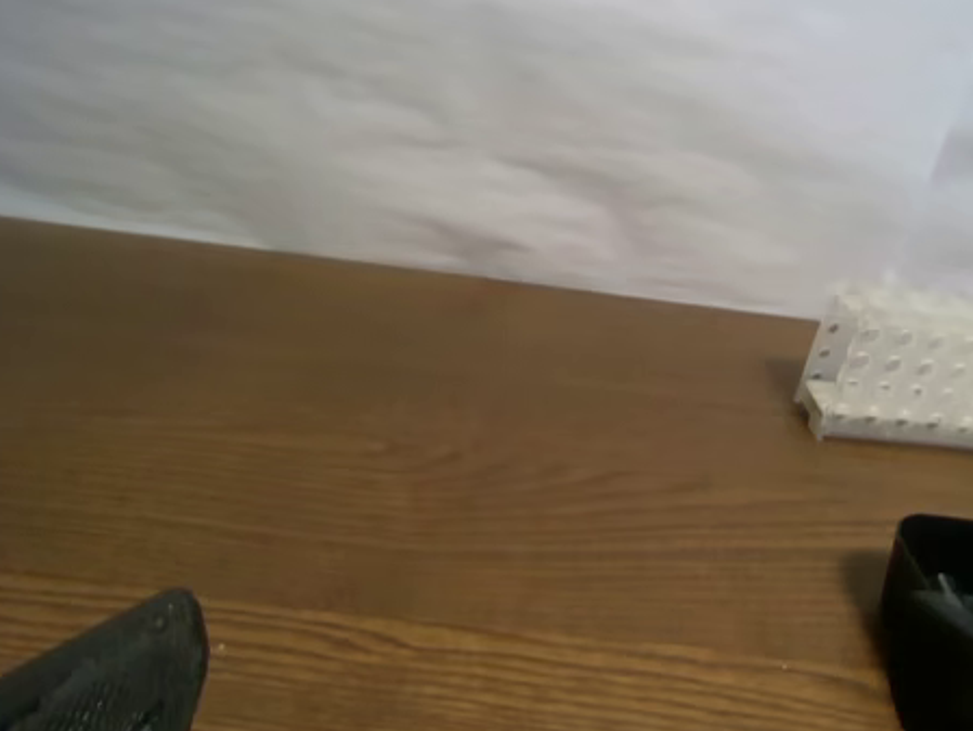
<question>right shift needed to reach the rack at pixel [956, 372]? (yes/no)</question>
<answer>yes</answer>
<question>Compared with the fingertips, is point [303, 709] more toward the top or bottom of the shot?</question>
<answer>Point [303, 709] is nearer the bottom of the shot than the fingertips.</answer>
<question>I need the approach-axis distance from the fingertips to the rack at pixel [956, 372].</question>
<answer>The approach depth from the fingertips to the rack at pixel [956, 372] is about 351 millimeters.</answer>
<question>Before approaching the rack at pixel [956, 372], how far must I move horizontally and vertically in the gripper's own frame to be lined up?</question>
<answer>The in-plane displacement from the gripper axis to the rack at pixel [956, 372] amounts to 246 millimeters right and 126 millimeters down.</answer>
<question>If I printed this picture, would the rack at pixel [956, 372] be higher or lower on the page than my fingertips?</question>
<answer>In the picture, the rack at pixel [956, 372] appears higher than the fingertips.</answer>
